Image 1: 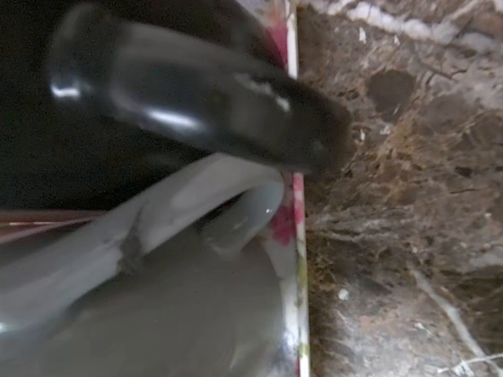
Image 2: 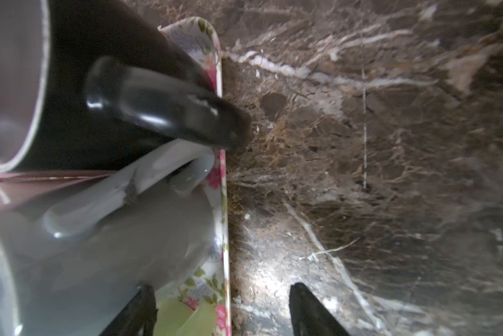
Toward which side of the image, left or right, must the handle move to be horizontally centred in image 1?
right
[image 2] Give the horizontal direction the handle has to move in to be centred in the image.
right
